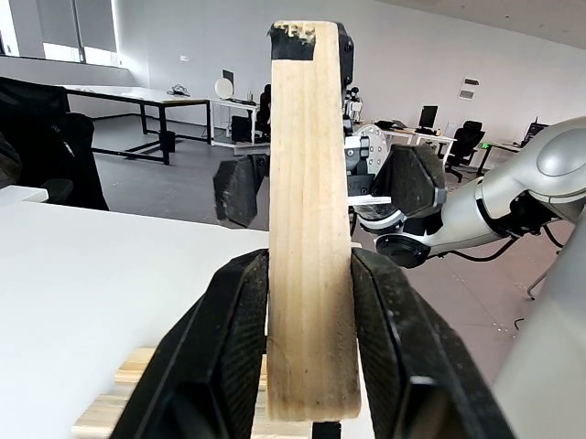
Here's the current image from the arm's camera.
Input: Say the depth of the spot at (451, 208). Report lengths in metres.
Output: 0.317 metres
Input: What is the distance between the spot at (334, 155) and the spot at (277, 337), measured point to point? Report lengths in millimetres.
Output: 69 millimetres
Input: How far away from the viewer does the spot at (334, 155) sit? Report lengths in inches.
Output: 4.2 inches
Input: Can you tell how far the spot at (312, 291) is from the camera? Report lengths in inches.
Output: 3.5 inches
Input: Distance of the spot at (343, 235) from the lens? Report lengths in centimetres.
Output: 9.7 centimetres
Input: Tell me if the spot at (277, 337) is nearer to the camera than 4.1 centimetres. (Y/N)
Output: N
